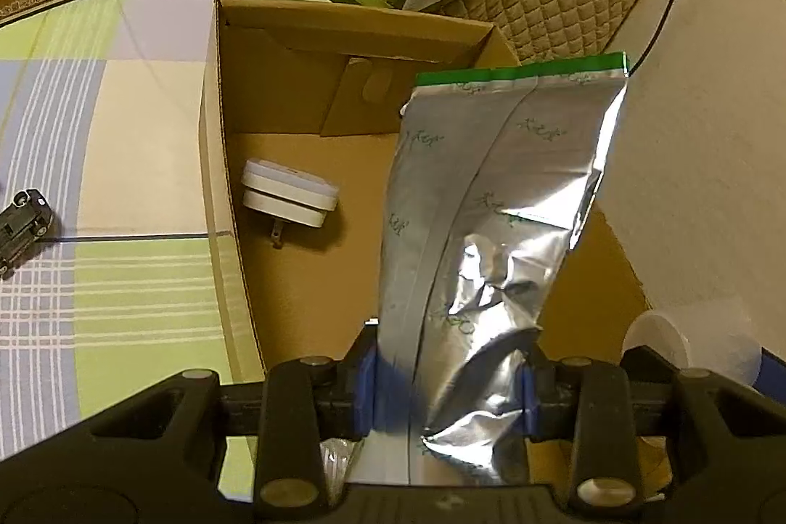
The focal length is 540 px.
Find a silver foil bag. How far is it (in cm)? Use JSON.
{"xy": [497, 170], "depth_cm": 12.8}
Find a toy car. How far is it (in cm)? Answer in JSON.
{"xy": [25, 220], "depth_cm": 26.8}
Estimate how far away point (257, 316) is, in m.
0.33
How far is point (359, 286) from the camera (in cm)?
37.5
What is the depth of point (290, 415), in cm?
8.0
